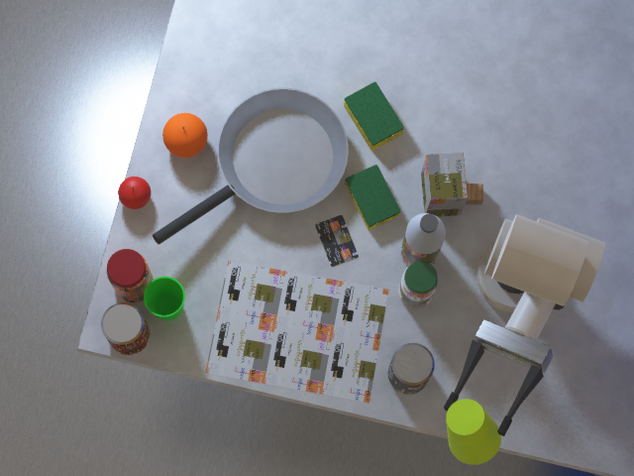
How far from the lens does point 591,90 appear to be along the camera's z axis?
8.902 ft

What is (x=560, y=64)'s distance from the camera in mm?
2726

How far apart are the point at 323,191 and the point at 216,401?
87.8cm

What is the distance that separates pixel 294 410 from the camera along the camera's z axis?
3333 mm

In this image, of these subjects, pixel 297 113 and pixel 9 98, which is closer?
pixel 297 113

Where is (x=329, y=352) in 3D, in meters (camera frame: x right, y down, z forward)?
(0.022, 0.205, 2.581)

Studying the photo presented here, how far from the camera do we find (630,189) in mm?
2665

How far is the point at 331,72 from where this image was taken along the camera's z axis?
271.6cm

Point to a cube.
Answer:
(475, 193)

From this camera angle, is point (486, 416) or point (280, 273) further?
point (280, 273)

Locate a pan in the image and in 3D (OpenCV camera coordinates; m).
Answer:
(275, 155), at (-0.076, -0.153, 2.669)

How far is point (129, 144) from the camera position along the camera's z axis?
349.0 centimetres

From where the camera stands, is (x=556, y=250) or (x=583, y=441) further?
(x=583, y=441)

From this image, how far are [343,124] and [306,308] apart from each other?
1.175ft

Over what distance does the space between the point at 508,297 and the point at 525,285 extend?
468 mm

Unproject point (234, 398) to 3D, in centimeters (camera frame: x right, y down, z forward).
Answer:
(-19.2, 37.1, 333.8)

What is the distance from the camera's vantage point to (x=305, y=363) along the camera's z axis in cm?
257.5

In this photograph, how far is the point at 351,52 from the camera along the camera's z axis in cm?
272.7

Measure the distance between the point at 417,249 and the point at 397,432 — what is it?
0.945 m
